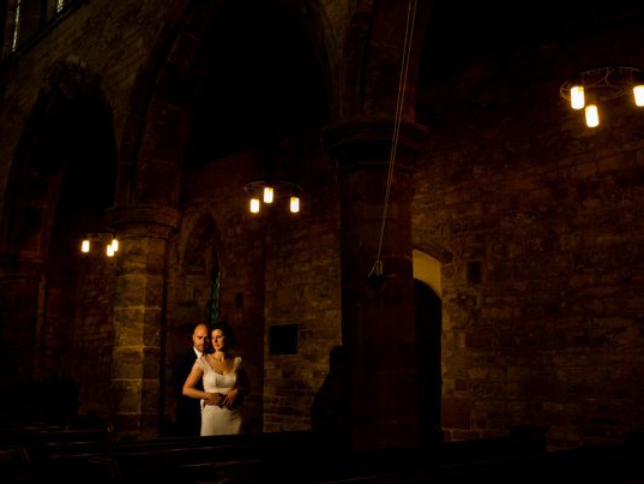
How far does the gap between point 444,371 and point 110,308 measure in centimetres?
885

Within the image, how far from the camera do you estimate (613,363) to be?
22.0 feet

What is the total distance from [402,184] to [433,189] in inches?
140

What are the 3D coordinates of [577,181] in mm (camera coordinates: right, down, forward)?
(2909, -683, 7259)

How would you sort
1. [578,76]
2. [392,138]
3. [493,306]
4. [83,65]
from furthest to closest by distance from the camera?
[83,65] > [493,306] > [578,76] > [392,138]

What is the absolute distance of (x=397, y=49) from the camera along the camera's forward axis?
549 cm

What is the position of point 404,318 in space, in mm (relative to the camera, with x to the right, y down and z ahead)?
(643, 597, 4938)

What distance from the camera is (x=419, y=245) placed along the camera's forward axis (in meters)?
8.56

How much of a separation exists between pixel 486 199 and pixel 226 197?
18.4 ft

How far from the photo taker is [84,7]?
34.6 ft

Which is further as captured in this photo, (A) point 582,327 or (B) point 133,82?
(B) point 133,82

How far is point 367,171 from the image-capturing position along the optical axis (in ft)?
16.7

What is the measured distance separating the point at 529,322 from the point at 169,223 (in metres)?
4.54

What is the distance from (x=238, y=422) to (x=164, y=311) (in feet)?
8.20

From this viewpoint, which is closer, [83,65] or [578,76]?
[578,76]

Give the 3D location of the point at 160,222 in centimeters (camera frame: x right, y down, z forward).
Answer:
(-203, -24, 792)

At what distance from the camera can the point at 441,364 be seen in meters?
8.18

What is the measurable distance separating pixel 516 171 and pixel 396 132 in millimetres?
3247

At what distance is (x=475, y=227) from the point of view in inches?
318

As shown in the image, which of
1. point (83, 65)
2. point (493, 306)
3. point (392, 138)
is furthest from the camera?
point (83, 65)

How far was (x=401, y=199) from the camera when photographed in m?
5.18

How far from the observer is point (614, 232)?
6.89 m

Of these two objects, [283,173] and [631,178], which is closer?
[631,178]
